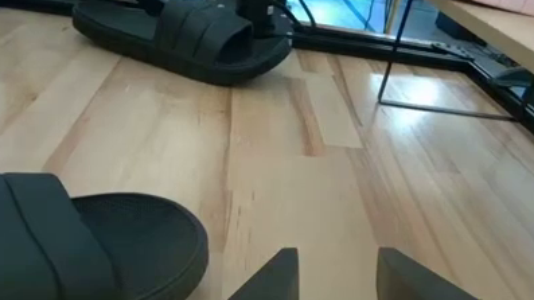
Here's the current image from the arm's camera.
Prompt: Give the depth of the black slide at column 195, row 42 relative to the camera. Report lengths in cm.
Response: 49.1

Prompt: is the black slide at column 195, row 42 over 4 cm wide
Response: yes

